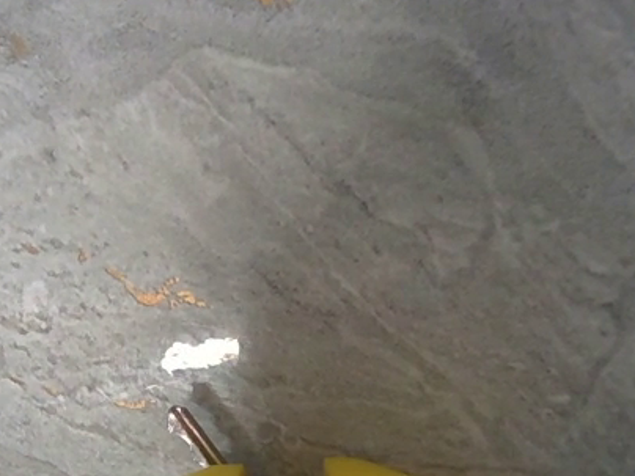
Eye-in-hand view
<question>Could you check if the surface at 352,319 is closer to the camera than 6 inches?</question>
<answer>Yep</answer>
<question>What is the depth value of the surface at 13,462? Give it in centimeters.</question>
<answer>11 centimeters</answer>
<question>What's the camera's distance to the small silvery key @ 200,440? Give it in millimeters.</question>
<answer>94 millimeters</answer>
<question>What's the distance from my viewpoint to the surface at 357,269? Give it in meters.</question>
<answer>0.08 meters</answer>
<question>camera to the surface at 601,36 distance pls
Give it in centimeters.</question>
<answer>6 centimeters</answer>
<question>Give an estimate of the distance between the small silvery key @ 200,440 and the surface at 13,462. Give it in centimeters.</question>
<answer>4 centimeters</answer>
